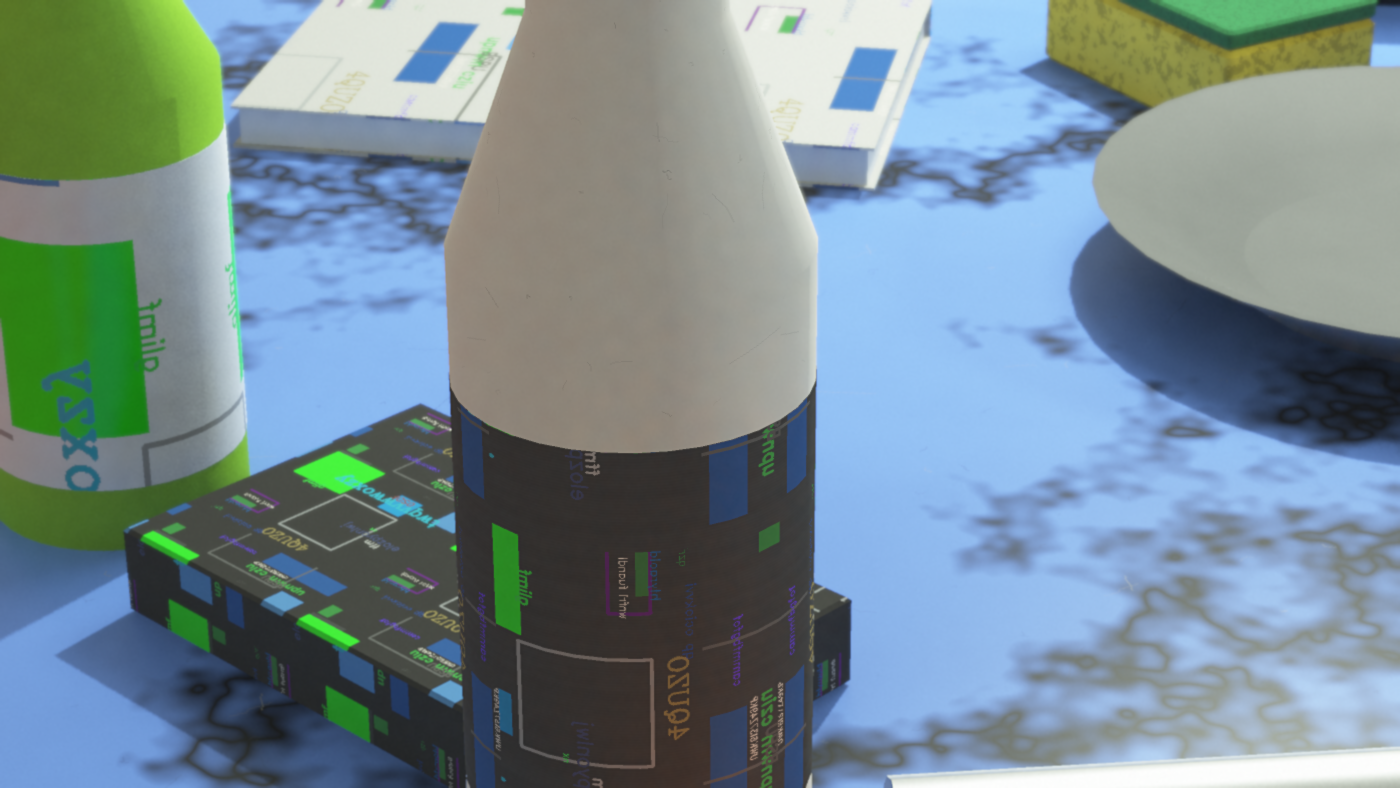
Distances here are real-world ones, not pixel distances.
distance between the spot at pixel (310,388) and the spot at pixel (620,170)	31.1 centimetres
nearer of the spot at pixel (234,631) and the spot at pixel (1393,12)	the spot at pixel (234,631)
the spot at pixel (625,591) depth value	51.8 centimetres
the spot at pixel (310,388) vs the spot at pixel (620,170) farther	the spot at pixel (310,388)
